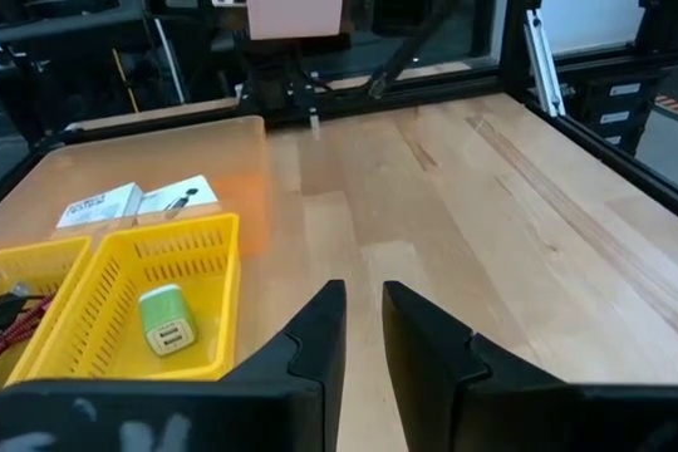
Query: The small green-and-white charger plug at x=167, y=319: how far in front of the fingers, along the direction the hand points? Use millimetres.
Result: 144 millimetres
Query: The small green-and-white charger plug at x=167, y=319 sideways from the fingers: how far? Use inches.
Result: 4.7 inches to the left
